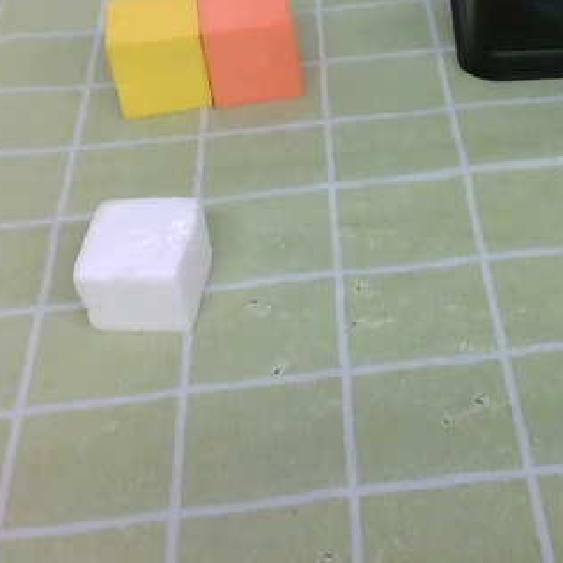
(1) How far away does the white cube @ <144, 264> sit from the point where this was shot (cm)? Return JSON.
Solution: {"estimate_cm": 34.2}
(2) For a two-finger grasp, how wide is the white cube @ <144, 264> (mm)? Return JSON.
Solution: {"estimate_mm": 45}
